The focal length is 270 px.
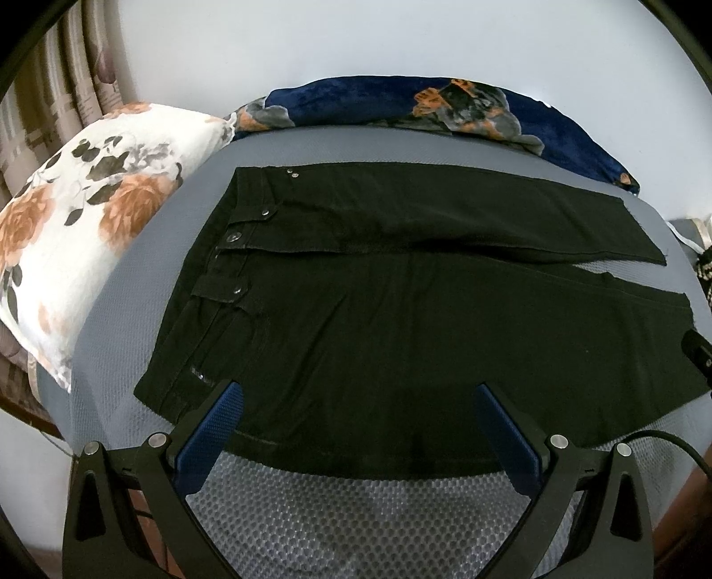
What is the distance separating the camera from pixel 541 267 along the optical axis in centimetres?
25.2

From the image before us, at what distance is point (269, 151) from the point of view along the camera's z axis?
435 millimetres

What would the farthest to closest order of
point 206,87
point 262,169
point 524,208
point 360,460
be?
point 206,87, point 262,169, point 524,208, point 360,460

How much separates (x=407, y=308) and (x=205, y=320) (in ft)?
0.584

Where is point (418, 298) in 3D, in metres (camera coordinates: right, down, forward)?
(0.054, -0.002, 0.231)

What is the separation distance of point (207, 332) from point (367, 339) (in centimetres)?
13.8

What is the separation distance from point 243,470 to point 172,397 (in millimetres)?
86

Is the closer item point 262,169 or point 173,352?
point 173,352

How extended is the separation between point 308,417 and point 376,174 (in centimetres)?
31.6

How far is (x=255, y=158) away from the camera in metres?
0.422

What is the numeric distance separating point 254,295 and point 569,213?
451mm

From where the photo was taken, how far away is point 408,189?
0.325 meters

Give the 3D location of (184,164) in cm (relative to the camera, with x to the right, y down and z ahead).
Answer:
(-32.6, -25.8, 39.8)

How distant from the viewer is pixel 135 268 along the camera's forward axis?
11.22 inches

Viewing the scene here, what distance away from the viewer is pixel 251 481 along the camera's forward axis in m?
0.149

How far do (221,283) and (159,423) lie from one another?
144 mm

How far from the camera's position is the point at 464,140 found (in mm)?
448

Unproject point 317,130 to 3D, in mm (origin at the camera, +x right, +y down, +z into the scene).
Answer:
(-79, -350, 481)

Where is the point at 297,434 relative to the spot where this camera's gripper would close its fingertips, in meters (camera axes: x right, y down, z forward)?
(-0.039, 0.057, 0.039)

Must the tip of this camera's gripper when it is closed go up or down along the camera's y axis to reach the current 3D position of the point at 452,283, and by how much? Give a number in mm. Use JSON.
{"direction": "up", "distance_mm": 51}

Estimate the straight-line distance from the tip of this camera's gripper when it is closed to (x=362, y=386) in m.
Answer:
0.065

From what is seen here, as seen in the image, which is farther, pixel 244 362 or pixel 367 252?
pixel 367 252

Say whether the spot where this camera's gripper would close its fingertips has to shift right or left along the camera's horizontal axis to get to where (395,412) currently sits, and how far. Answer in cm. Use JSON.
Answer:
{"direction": "right", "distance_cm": 2.8}

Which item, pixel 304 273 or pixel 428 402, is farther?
pixel 304 273

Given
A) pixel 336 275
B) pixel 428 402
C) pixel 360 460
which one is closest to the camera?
pixel 360 460

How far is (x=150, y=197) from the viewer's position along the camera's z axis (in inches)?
13.54

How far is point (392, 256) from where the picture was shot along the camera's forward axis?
25.8 centimetres
